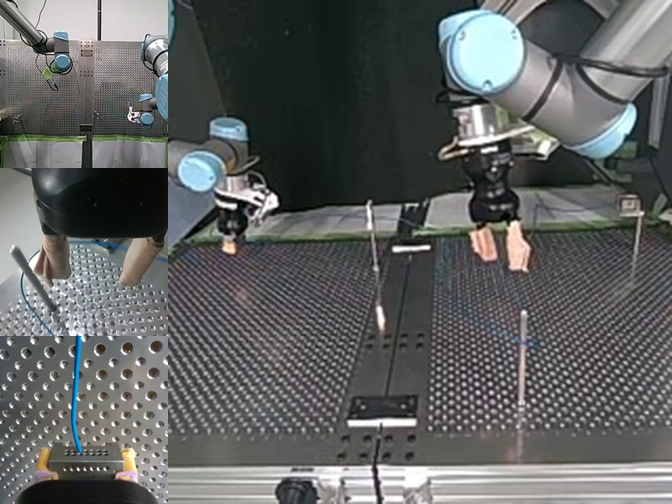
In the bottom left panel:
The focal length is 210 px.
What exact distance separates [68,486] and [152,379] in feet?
0.396

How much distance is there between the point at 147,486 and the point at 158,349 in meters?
0.162

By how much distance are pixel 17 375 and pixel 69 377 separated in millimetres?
47

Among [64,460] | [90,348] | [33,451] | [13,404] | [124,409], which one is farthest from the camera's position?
[33,451]

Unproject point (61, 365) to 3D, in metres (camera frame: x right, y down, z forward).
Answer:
(-0.019, -0.045, 0.174)

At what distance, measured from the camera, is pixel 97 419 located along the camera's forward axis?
0.201 metres

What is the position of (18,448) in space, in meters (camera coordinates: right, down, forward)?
(-0.077, 0.033, 0.247)

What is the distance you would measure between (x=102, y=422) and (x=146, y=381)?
0.186ft

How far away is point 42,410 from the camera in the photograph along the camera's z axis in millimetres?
206

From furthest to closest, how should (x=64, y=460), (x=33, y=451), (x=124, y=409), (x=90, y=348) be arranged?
(x=33, y=451)
(x=124, y=409)
(x=90, y=348)
(x=64, y=460)

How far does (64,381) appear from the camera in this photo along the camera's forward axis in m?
0.182

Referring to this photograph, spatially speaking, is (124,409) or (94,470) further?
(124,409)

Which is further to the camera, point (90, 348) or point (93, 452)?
point (90, 348)

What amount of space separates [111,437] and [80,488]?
0.135 m

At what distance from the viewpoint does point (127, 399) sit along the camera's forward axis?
0.603ft

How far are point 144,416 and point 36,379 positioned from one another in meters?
0.103

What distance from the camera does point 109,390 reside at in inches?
7.09

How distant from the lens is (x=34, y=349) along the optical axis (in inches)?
6.68

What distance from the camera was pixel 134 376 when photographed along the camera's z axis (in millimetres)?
169

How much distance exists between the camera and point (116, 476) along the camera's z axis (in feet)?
0.371

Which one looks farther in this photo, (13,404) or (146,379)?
(13,404)

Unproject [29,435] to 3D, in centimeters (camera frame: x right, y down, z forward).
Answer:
(-6.0, 1.6, 23.0)

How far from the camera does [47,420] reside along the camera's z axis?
213 mm
